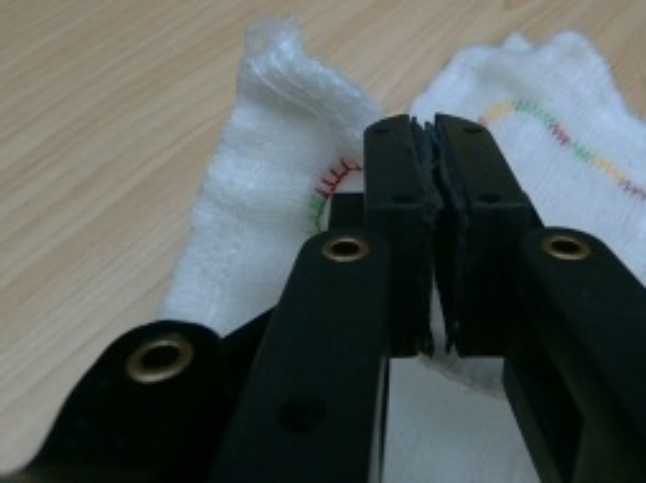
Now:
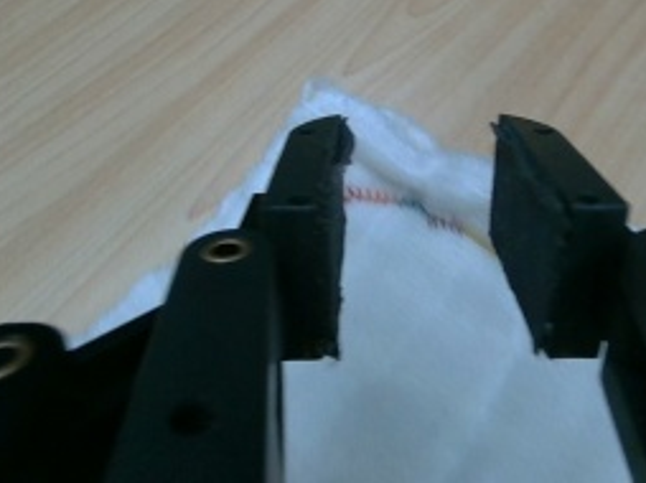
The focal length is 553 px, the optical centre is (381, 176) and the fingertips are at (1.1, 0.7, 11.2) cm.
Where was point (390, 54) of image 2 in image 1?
out of view
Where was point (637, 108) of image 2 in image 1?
out of view
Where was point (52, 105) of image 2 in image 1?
[237, 14]
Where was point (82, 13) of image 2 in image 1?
out of view
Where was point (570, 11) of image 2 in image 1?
out of view
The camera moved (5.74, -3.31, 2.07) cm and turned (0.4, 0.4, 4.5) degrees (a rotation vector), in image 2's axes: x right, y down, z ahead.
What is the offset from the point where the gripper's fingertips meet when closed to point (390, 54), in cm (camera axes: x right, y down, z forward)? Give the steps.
Match in image 1: out of view, so can't triangulate
Estimated depth ≈ 20.9 cm
Right of the camera = (x - centre x) · depth / focal length = (390 - 381) · 20.9 / 553 = 0.3 cm
Down from the camera = (y - centre y) · depth / focal length = (54 - 176) · 20.9 / 553 = -4.6 cm
From the fingertips = (right, down, depth) - fingertips = (0.3, -4.6, 20.9) - (1.1, 0.7, 11.2) = (-0.8, -5.3, 9.7) cm
Is that point where the fingertips would close? no
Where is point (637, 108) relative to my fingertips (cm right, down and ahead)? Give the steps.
Match in image 1: out of view, so can't triangulate
Estimated depth ≈ 19.4 cm
Right of the camera = (x - centre x) · depth / focal length = (637 - 381) · 19.4 / 553 = 9.0 cm
Down from the camera = (y - centre y) · depth / focal length = (108 - 176) · 19.4 / 553 = -2.4 cm
From the fingertips = (right, down, depth) - fingertips = (9.0, -2.4, 19.4) - (1.1, 0.7, 11.2) = (7.9, -3.1, 8.2) cm
Is that point where the fingertips would close? no
